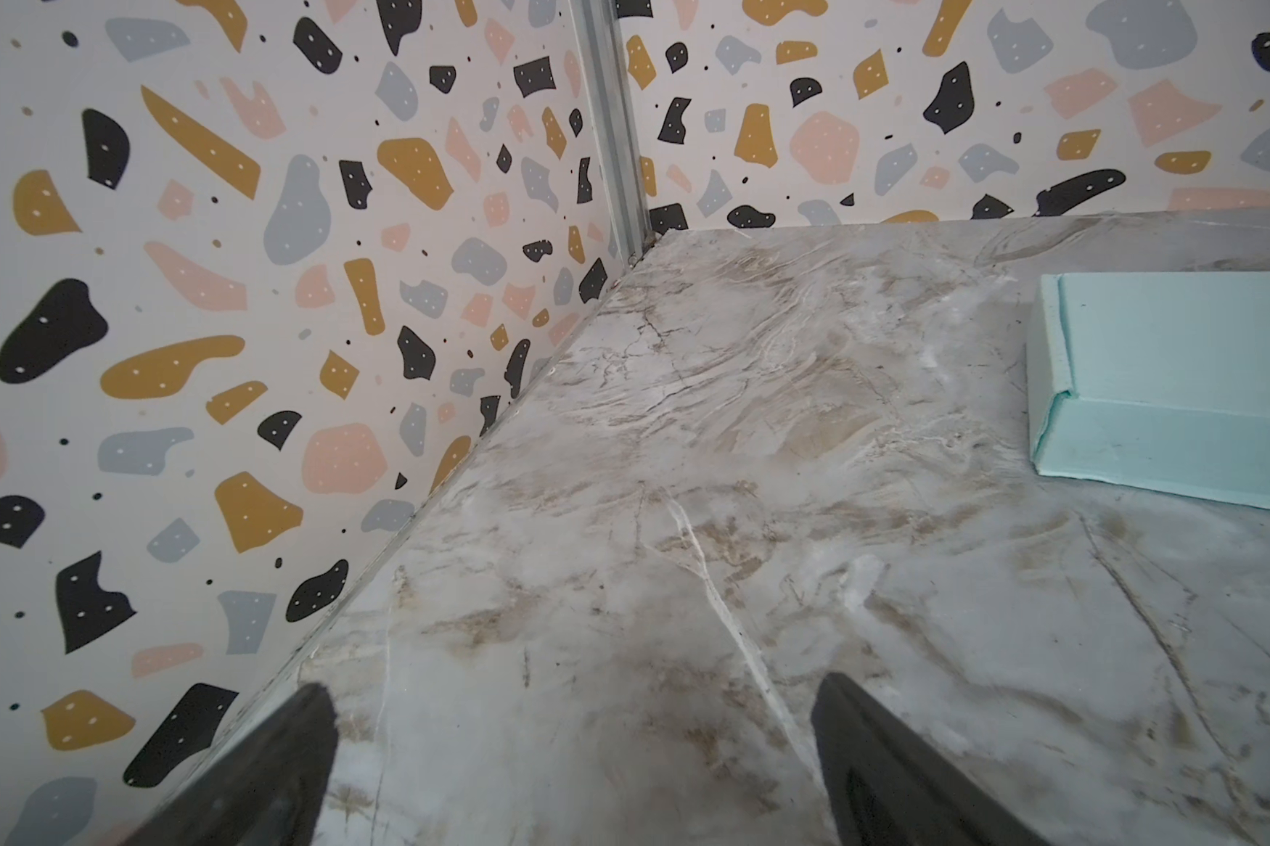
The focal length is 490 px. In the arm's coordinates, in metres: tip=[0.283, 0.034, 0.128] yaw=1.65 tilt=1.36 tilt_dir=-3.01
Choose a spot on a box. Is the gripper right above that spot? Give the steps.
Box: pixel (1149, 348)
Going straight down, the gripper lands: below the picture
Offset right in the picture ≈ 0.247 m
Offset up in the picture ≈ 0.147 m
Picture right, in the arm's axes = (cos(yaw), sin(yaw)) = (cos(1.65), sin(1.65)) = (-0.079, 0.997)
Picture up, in the arm's axes = (-sin(yaw), cos(yaw)) = (-0.997, -0.079)
Move = offset right × picture right + offset up × picture up = 0.247 × (-0.079, 0.997) + 0.147 × (-0.997, -0.079) = (-0.166, 0.235) m
Target = tip + move = (0.283, 0.034) + (-0.166, 0.235) = (0.117, 0.269) m
Distance to move = √((-0.166)² + 0.235²) = 0.288 m
Lined up (within 0.02 m)? 0.288 ≥ 0.02, so no
